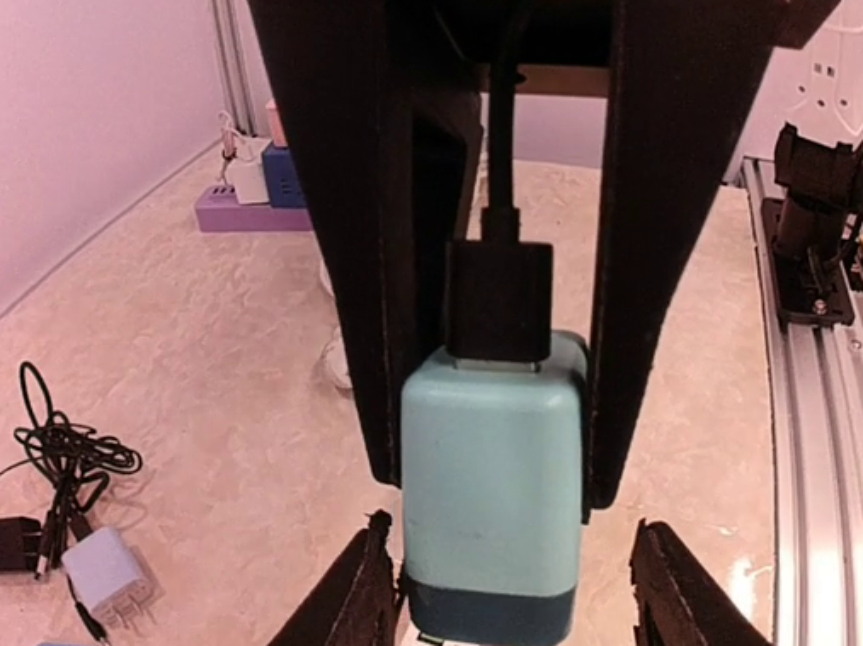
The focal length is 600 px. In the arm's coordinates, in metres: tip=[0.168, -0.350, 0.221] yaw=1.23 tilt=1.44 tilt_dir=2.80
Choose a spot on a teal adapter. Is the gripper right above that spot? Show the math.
Teal adapter: pixel (491, 430)
Going straight down, the gripper lands at: (513, 551)
Offset right in the image: about -0.002 m
Offset up in the image: about -0.001 m
Image right, in the arm's axes = (cos(yaw), sin(yaw)) = (cos(1.23), sin(1.23)) = (0.334, 0.942)
Image up, in the arm's axes = (-sin(yaw), cos(yaw)) = (-0.942, 0.334)
Move = offset right * image right + offset up * image up = -0.002 * (0.334, 0.942) + (-0.001) * (-0.942, 0.334) = (0.000, -0.002) m
New position = tip + move = (0.168, -0.350) + (0.000, -0.002) = (0.168, -0.352) m
Length of the move = sqrt(0.000^2 + (-0.002)^2) = 0.002 m
Lined up (within 0.02 m)? 0.002 < 0.02, so yes
